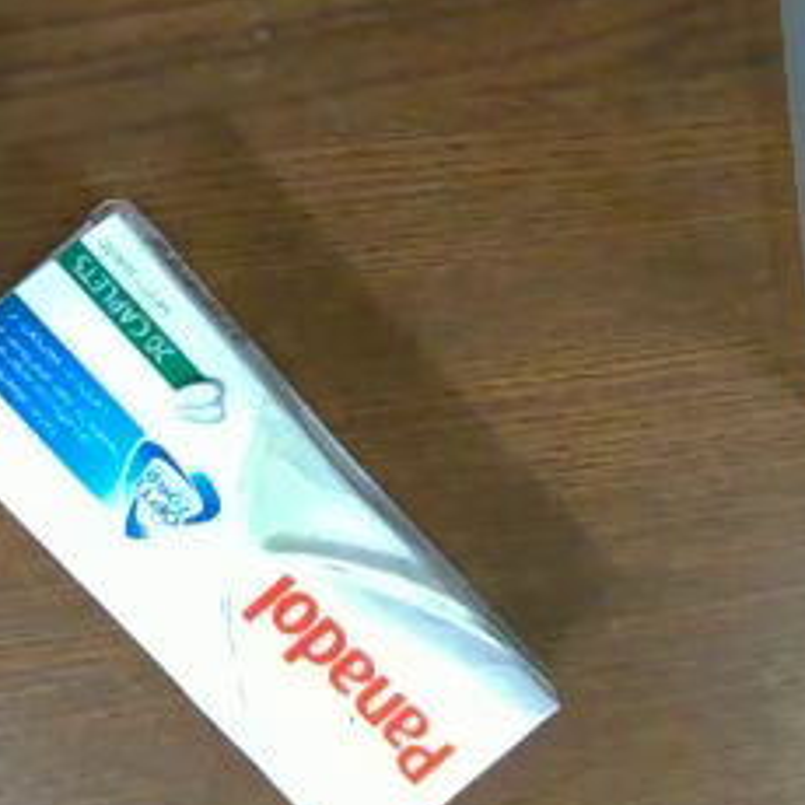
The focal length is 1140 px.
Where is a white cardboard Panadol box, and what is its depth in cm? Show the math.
Position in the image: (106, 404)
Endpoints: (9, 294), (460, 788)
Size in pixels = √((460 - 9)² + (788 - 294)²) = 669 px
Real size ≈ 11.9 cm
Depth = focal length × real size / size in pixels = 1140 × 11.9 / 669 = 20.3 cm
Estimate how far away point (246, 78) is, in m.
0.22
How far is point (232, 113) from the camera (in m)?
0.22
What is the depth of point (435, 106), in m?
0.22
